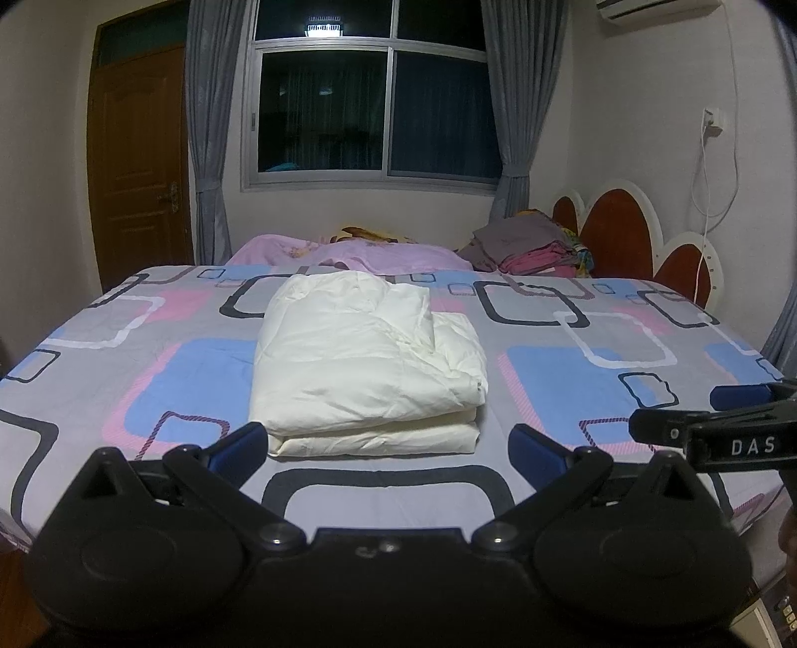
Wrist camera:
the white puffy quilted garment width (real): 287 millimeters
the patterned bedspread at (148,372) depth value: 492 millimeters
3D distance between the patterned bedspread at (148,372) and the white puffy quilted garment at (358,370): 366 millimeters
